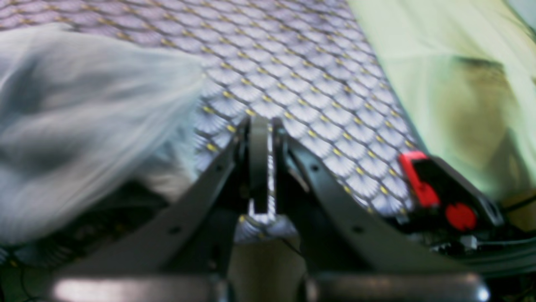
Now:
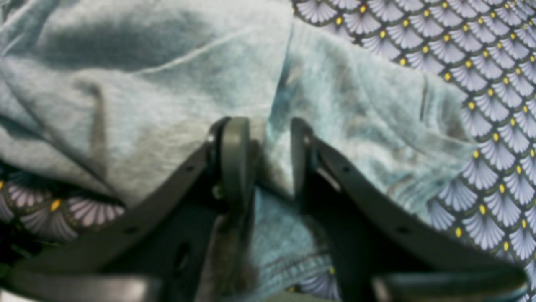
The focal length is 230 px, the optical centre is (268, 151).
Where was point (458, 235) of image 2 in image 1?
hidden
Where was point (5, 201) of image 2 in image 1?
out of view
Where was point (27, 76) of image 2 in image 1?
out of view
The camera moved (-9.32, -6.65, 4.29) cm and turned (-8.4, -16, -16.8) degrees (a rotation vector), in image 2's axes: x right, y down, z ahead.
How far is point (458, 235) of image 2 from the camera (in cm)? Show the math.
In image 1: hidden, so can't triangulate
Depth ≈ 14.7 cm
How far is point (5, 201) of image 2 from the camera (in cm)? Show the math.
In image 1: out of view, so can't triangulate
Depth ≈ 12.0 cm
